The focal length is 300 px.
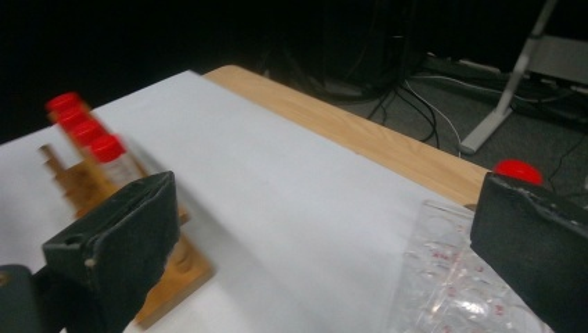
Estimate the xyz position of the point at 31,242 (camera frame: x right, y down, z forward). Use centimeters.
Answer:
(-26.7, 7.8, 30.5)

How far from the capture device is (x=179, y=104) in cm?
49.6

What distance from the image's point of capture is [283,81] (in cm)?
164.6

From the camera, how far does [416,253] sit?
0.27 metres

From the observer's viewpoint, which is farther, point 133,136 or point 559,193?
point 559,193

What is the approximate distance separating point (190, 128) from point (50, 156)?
0.575 feet

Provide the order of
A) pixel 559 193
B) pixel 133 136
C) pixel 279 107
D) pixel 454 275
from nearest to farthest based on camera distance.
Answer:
pixel 454 275, pixel 133 136, pixel 279 107, pixel 559 193

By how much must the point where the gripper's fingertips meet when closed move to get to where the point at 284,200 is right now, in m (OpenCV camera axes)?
(-0.018, 0.031, 0.215)

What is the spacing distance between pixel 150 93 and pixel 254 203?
0.34m

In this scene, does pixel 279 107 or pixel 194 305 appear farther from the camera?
pixel 279 107

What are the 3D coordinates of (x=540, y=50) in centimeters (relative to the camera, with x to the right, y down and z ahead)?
(102.0, -47.7, 123.8)

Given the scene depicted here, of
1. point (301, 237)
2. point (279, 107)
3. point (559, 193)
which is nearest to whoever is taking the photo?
point (301, 237)

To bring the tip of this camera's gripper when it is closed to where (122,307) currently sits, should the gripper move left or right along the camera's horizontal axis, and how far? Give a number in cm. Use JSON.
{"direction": "left", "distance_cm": 4.4}

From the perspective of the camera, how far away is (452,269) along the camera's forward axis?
25.1cm

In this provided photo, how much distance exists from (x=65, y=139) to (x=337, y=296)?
0.45 m

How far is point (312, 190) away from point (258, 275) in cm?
11.1

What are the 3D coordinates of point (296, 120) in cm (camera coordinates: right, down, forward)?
(0.4, -7.3, 47.8)

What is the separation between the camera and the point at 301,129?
422 millimetres

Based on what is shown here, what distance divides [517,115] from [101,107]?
5.621ft

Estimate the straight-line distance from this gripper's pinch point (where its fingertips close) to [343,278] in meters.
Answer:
0.17

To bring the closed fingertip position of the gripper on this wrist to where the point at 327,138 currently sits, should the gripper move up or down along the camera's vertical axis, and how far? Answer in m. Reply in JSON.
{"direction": "up", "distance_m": 0.047}

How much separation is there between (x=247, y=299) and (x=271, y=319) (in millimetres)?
27

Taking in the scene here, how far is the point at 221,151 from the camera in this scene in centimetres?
39.7

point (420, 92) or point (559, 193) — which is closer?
point (559, 193)

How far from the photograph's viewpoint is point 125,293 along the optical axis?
0.06 m

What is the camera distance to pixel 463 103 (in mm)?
1575

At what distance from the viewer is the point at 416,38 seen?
1561 millimetres
